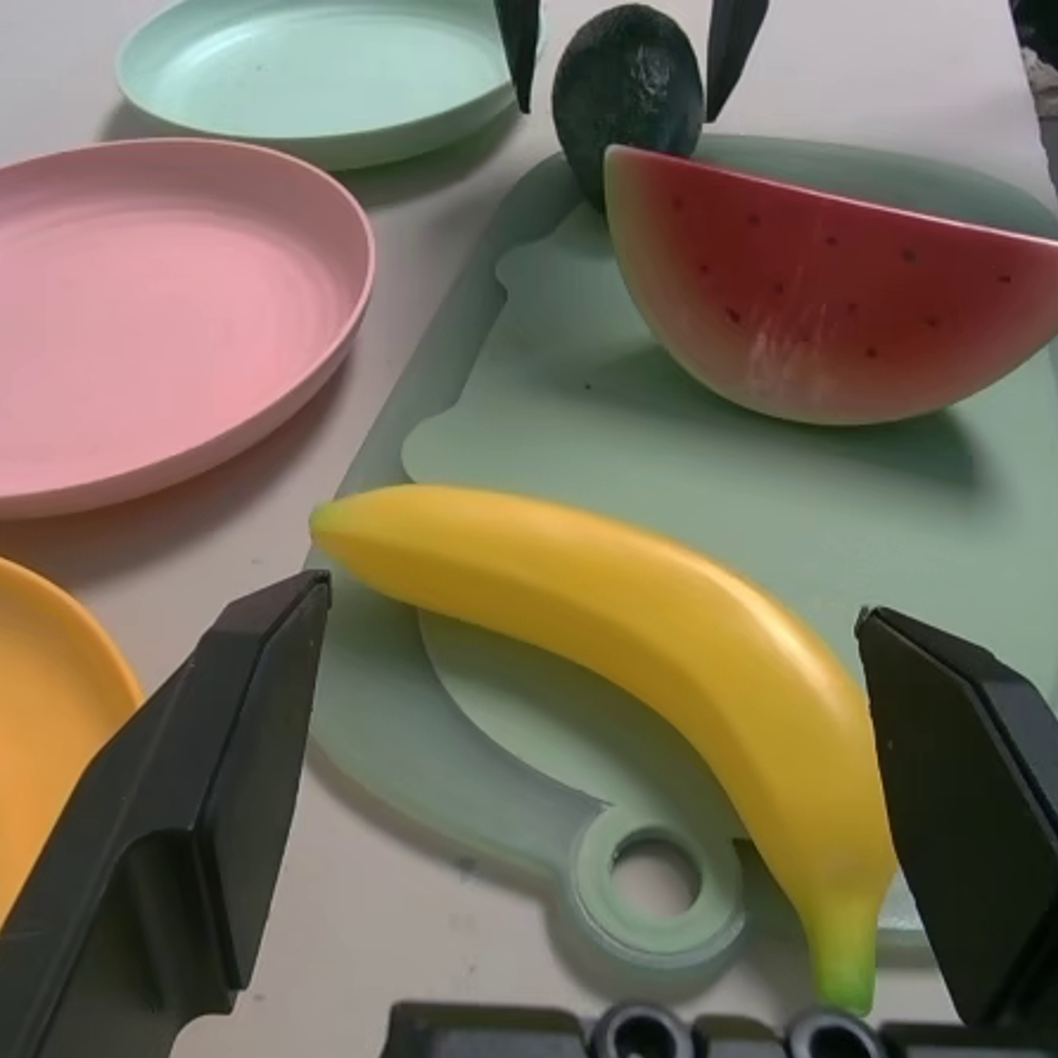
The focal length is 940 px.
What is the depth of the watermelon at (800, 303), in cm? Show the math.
Actual size ≈ 10.9 cm
Edge pixels: (619, 263), (1031, 354)
Size in the image = √((1031 − 619)² + (354 − 263)²) = 422 px
Distance from the camera = focal length × actual size / size in the image = 940 × 10.9 / 422 = 24.3 cm
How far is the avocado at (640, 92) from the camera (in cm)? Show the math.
Actual size ≈ 5.4 cm
Edge pixels: (559, 133), (697, 64)
Size in the image = √((697 − 559)² + (133 − 64)²) = 154 px
Distance from the camera = focal length × actual size / size in the image = 940 × 5.4 / 154 = 33.0 cm
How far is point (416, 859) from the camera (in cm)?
20.7
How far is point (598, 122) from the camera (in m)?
0.338
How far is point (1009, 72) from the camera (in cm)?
43.0
